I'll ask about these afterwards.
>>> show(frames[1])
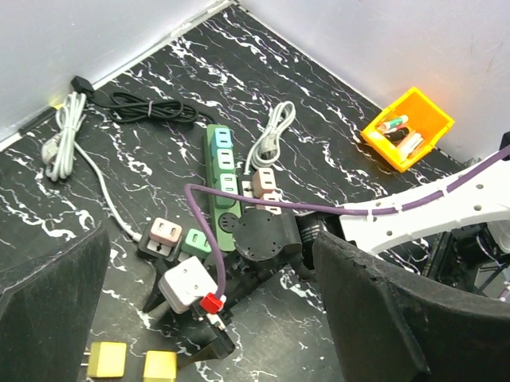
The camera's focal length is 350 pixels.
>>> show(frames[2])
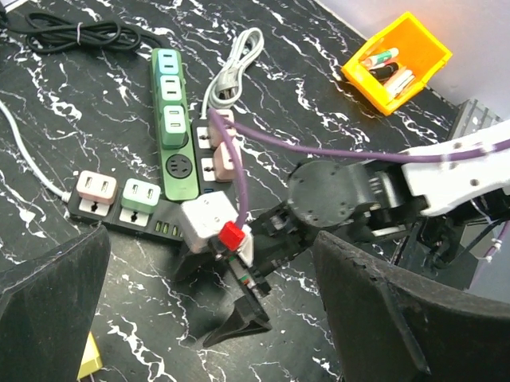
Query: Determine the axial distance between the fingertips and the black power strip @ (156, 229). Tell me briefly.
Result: It's 16.0 cm.
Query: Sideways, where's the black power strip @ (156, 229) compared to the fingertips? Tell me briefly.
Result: Maybe 6.9 cm left.
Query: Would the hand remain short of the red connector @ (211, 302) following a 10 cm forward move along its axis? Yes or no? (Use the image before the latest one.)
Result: No.
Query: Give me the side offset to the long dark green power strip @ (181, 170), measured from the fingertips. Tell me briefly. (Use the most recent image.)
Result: Around 4.1 cm left.
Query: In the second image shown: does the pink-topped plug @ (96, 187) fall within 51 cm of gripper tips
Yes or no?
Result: Yes.
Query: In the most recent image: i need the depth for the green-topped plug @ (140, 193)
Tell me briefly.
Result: About 39.2 cm from the camera.
